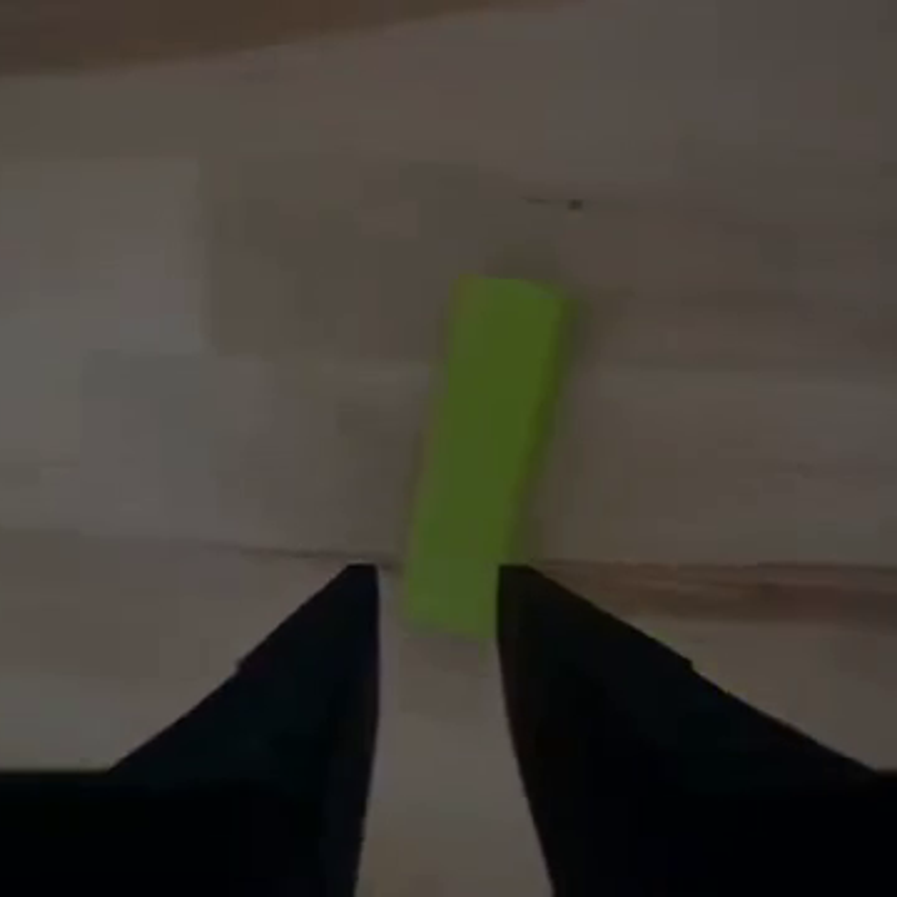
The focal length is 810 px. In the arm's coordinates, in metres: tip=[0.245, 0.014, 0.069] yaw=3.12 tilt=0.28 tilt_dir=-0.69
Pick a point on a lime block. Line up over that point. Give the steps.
Lime block: pixel (484, 449)
Spot straight below the gripper: (483, 480)
Gap right in the picture ≈ 0.000 m
Gap up in the picture ≈ 0.006 m
Picture right, in the arm's axes = (cos(yaw), sin(yaw)) = (cos(3.12), sin(3.12)) = (-1.000, 0.022)
Picture up, in the arm's axes = (-sin(yaw), cos(yaw)) = (-0.022, -1.000)
Move = gap right × picture right + gap up × picture up = 0.000 × (-1.000, 0.022) + 0.006 × (-0.022, -1.000) = (0.000, -0.006) m
Goal = tip + move = (0.245, 0.014) + (0.000, -0.006) = (0.245, 0.008) m
Length of the move = √(0.000² + (-0.006)²) = 0.006 m
Lined up already (within 0.02 m)? 0.006 < 0.02, so yes
